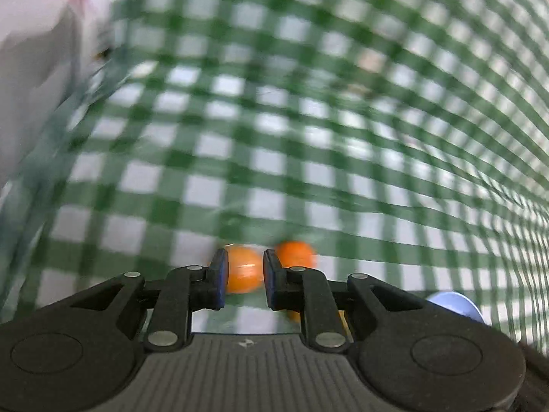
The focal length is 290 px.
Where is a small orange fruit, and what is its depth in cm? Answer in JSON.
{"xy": [244, 262], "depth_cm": 21.0}
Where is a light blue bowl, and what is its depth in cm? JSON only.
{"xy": [450, 300], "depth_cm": 25.4}
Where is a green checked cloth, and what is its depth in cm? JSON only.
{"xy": [354, 94], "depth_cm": 40.2}
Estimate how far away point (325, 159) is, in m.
0.342
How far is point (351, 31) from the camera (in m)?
0.332
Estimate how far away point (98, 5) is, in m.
0.239
